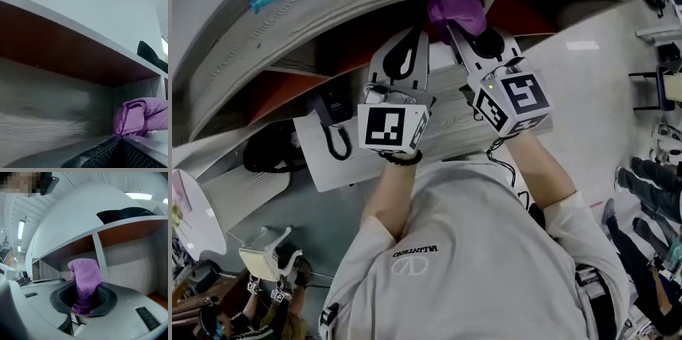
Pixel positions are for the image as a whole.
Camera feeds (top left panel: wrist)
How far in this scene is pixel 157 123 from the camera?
0.11 meters

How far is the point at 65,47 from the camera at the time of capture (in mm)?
132

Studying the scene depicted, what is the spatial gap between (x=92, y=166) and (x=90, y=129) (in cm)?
16.2

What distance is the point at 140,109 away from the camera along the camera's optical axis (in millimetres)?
123

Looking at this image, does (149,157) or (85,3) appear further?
(85,3)

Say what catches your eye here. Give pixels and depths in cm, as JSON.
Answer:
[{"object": "cloth", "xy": [143, 115], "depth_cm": 12.0}]

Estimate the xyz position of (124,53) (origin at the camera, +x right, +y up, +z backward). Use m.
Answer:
(0.047, 0.036, -0.125)

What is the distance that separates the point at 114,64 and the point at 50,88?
0.12 meters

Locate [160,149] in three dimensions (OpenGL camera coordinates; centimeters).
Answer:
(5.1, -4.8, -6.1)

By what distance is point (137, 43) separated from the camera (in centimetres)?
35.7

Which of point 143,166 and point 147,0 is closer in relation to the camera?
point 143,166

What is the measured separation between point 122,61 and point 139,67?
3.0cm

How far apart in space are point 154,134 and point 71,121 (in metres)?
0.15

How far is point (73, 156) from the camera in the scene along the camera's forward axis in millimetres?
70

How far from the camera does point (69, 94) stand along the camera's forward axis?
222mm

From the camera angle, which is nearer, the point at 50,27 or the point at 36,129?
the point at 50,27

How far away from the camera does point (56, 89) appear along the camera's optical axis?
213 mm

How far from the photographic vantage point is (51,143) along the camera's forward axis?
0.618 feet
